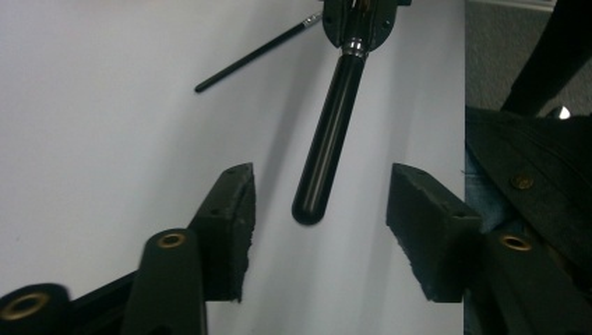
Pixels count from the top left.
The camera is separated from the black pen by two hundred seventy-six millimetres.
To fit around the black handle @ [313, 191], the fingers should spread eleven millimetres.
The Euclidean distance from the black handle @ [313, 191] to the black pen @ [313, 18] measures two hundred twenty-five millimetres.
